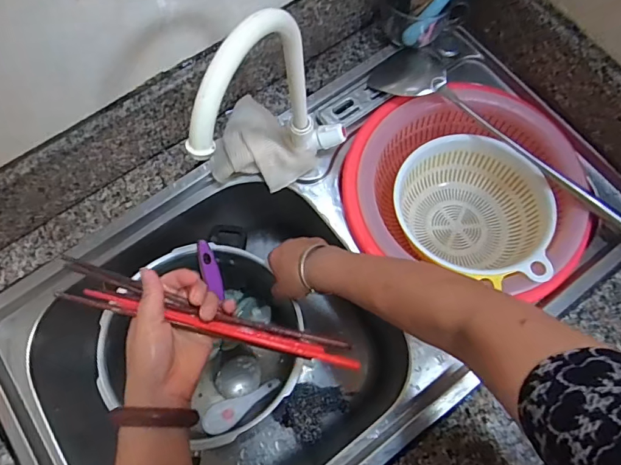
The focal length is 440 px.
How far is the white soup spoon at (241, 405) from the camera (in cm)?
67.4
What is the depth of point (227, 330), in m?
0.419
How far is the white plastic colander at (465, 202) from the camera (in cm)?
62.5
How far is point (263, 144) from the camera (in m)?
0.583
